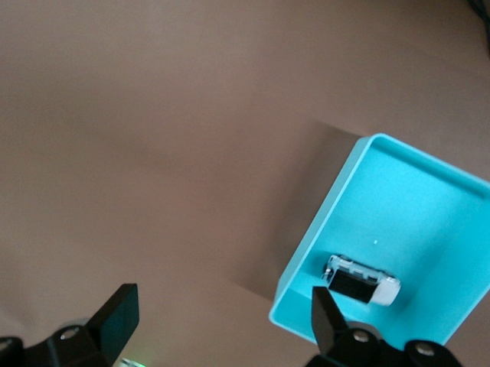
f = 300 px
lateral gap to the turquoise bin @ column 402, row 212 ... 27.3 centimetres right
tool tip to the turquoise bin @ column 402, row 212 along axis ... 32.3 centimetres
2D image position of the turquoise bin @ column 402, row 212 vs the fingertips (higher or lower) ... higher
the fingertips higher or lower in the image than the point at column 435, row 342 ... higher
